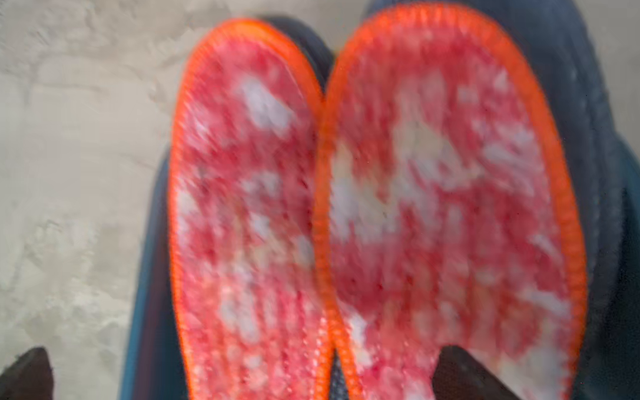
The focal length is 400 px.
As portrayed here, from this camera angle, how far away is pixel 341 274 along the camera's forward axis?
14.8 cm

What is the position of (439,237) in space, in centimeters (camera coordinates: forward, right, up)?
(13.6, 3.6, -1.0)

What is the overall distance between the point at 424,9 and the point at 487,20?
0.017 metres

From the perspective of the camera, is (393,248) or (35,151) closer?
(393,248)

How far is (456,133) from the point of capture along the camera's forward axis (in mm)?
126

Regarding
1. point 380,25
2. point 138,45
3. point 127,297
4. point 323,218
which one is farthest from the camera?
point 138,45

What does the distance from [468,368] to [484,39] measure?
79 millimetres

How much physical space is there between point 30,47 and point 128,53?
0.114m

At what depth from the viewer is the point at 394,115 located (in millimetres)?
128

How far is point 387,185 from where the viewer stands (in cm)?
13.5

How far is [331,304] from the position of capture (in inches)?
5.94

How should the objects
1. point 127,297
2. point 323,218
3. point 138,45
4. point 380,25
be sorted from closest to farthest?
point 380,25 → point 323,218 → point 127,297 → point 138,45

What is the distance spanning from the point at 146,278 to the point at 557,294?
143 mm

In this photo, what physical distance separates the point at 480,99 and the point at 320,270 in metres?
0.074

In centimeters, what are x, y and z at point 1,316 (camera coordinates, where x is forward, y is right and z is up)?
(25.6, -22.7, -7.9)

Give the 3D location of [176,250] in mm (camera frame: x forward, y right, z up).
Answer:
(164, -61, -20)

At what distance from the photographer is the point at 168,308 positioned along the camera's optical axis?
16.5 cm

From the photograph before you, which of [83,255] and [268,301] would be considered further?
[83,255]

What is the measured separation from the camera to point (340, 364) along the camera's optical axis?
0.158m

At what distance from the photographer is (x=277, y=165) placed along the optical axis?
0.150 meters

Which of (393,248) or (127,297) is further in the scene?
(127,297)

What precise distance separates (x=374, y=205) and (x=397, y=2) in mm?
62

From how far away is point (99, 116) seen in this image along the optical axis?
0.260m
